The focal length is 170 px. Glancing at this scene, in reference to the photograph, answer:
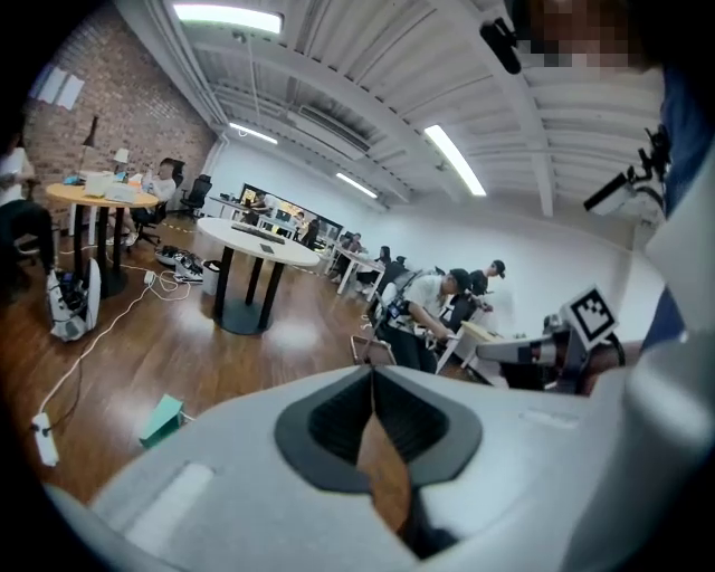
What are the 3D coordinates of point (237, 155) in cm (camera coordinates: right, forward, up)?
(-360.0, 347.9, 373.8)

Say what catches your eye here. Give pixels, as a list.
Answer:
- dustpan (159, 417)

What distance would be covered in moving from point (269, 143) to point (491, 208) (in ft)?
18.408

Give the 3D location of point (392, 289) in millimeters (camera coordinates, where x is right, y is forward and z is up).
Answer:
(282, 1518, -48)

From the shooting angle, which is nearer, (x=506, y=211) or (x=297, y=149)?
(x=506, y=211)

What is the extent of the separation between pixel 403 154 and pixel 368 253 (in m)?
2.104

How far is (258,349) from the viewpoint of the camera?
1.100 metres

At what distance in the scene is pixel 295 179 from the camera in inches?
175.89

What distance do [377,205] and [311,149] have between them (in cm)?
264.1

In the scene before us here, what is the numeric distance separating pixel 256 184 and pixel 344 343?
5.241 meters

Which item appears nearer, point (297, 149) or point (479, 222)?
point (479, 222)

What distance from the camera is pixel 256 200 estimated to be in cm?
386.2

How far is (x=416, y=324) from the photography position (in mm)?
1213

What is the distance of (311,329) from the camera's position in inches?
66.37

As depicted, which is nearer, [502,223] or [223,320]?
[223,320]

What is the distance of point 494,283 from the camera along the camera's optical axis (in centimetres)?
213.2

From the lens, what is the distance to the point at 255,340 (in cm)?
116.5

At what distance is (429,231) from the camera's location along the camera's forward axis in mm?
3517
